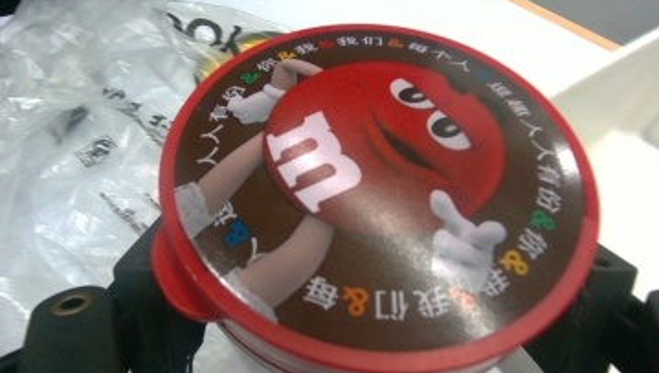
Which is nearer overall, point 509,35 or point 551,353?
point 551,353

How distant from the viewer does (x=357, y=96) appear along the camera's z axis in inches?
3.06

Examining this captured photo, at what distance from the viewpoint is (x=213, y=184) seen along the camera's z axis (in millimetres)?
65

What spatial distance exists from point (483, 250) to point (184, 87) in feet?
0.863

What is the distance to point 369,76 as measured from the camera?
0.266 ft

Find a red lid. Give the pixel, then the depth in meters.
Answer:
[377,190], 0.066 meters

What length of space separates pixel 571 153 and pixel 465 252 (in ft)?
0.100

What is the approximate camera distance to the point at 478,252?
0.201 feet

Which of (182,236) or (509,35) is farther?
(509,35)

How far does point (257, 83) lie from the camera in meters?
0.079

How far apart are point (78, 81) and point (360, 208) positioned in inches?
9.35

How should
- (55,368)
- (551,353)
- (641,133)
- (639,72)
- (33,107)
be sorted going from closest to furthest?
(55,368)
(551,353)
(33,107)
(639,72)
(641,133)

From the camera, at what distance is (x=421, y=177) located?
2.69 inches

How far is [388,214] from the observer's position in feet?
0.210

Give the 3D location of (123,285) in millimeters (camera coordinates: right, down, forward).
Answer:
(-35, 17, 66)

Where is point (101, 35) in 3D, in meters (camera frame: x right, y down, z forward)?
(-0.149, -0.098, 0.256)

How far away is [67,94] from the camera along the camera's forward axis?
0.221 m
